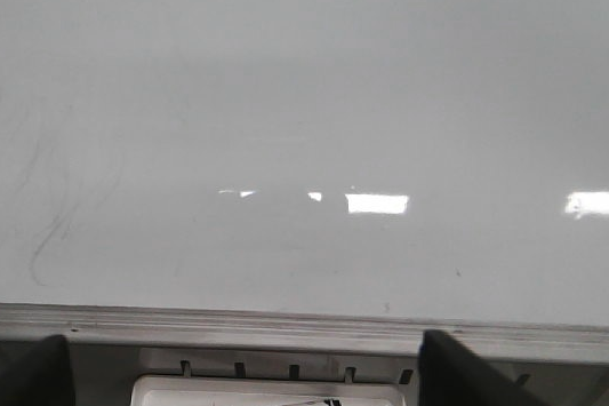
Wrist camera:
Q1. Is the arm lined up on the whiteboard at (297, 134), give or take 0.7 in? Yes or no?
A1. No.

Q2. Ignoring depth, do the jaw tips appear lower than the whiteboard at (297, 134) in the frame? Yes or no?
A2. Yes.

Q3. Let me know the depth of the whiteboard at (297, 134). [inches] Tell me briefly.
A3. It's 10.7 in away.

